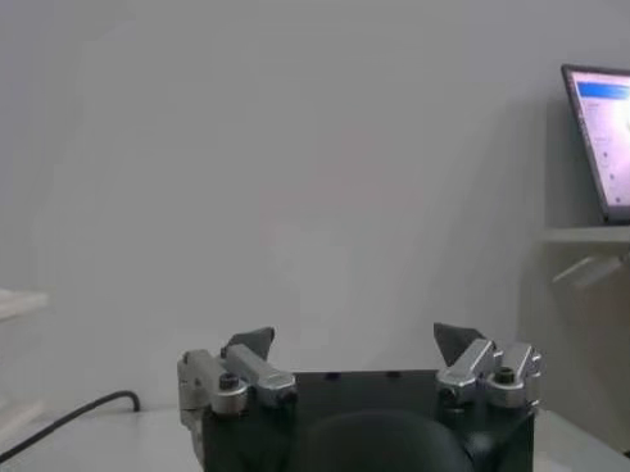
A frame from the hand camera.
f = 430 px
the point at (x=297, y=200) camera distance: 63 centimeters
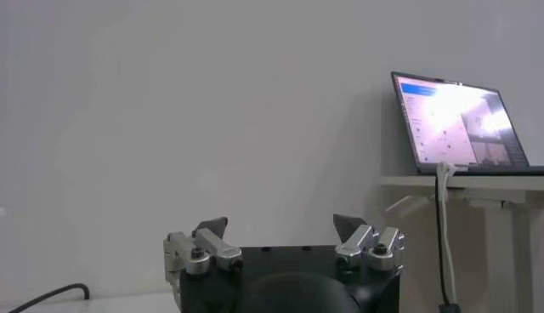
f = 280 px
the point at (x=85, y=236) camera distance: 53 centimeters
